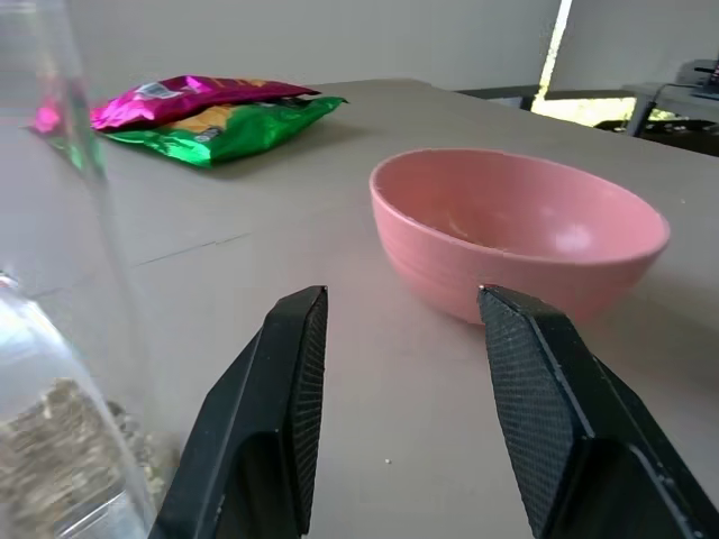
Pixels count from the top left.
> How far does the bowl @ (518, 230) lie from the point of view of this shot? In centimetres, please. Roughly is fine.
25cm
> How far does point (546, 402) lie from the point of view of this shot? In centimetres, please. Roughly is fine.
7cm
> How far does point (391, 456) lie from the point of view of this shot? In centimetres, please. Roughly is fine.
14cm
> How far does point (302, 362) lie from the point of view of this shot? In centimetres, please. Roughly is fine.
7cm
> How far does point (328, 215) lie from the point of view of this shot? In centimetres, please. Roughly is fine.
30cm
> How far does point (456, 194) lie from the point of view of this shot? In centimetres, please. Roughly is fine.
25cm
